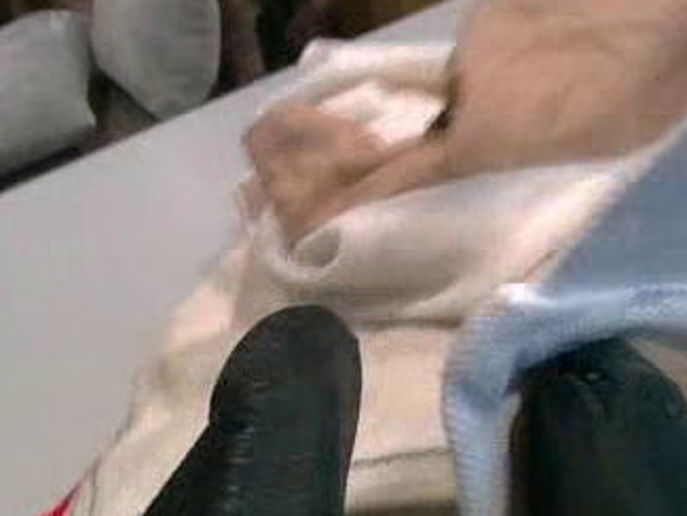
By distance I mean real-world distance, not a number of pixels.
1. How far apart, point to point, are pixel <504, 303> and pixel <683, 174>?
1.9 cm
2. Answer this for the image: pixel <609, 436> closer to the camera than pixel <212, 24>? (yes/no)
yes
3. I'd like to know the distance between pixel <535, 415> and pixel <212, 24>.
112.3 cm
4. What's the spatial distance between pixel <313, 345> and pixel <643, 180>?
3.3 cm
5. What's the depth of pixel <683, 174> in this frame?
7.1 cm
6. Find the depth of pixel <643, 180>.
7.2 cm
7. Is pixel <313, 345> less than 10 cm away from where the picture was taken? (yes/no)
yes
